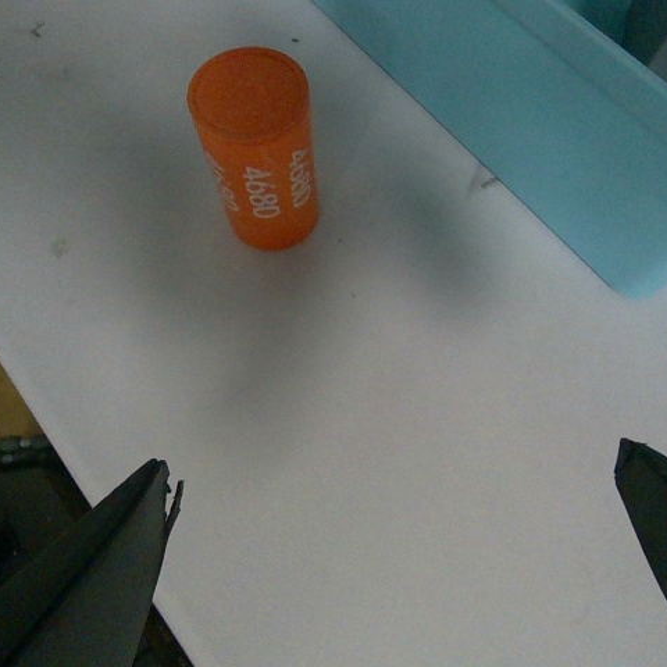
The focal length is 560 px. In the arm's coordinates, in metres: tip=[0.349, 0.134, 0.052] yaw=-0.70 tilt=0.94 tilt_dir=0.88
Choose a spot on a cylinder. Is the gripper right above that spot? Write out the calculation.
Cylinder: at (257, 146)
Where the gripper would land: (345, 531)
Offset right in the picture ≈ -0.035 m
Offset up in the picture ≈ 0.126 m
Picture right, in the arm's axes = (cos(yaw), sin(yaw)) = (cos(-0.70), sin(-0.70)) = (0.765, -0.644)
Picture up, in the arm's axes = (-sin(yaw), cos(yaw)) = (0.644, 0.765)
Move = offset right × picture right + offset up × picture up = -0.035 × (0.765, -0.644) + 0.126 × (0.644, 0.765) = (0.054, 0.119) m
Target = tip + move = (0.349, 0.134) + (0.054, 0.119) = (0.403, 0.253) m
Distance to move = √(0.054² + 0.119²) = 0.131 m
Lined up (within 0.02 m)? 0.131 ≥ 0.02, so no
